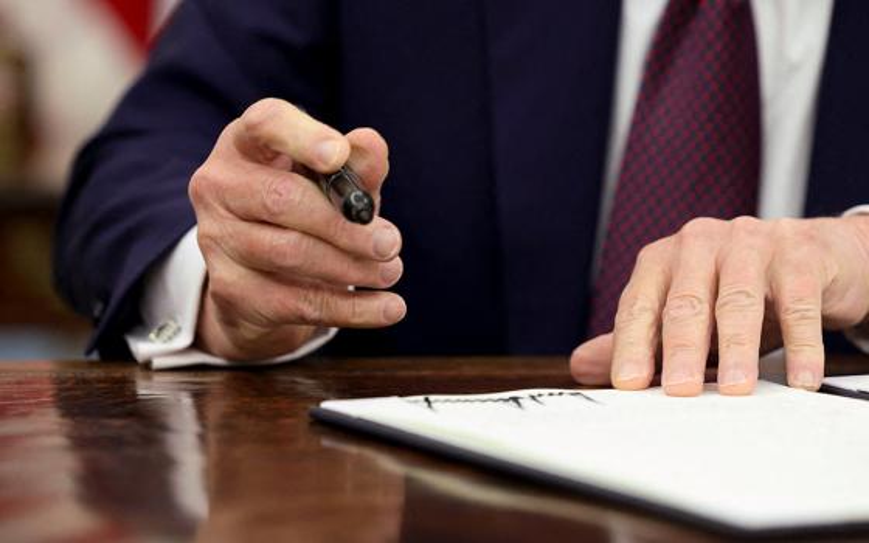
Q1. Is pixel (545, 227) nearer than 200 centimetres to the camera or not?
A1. yes

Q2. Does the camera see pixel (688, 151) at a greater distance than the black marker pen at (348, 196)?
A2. yes

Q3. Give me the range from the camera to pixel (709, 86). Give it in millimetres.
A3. ~1229 millimetres

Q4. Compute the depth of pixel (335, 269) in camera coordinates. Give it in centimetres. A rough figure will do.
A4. ~97 centimetres

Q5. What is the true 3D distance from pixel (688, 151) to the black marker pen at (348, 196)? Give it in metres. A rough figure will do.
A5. ~0.37 metres

